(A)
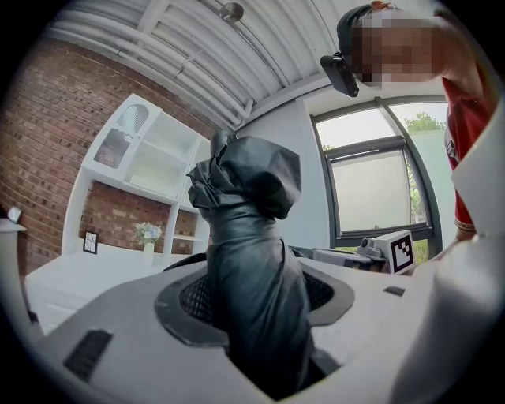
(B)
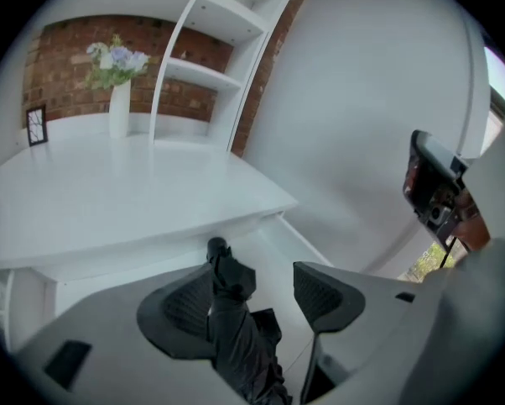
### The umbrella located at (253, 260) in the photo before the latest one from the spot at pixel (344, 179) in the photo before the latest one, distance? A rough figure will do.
1.34 m

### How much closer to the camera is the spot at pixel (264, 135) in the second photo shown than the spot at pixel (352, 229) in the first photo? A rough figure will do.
0.12 m

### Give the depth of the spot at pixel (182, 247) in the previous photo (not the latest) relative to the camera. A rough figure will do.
1.03 m

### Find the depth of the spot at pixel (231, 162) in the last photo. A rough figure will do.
0.40 m

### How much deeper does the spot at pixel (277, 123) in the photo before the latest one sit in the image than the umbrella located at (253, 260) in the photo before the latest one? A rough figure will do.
1.29 m

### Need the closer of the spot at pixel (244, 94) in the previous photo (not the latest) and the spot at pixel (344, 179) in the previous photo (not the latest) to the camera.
the spot at pixel (344, 179) in the previous photo (not the latest)

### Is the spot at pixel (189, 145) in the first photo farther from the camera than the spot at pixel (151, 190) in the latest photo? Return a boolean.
true

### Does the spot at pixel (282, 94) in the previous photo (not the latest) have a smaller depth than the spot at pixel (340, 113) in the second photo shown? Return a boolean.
false

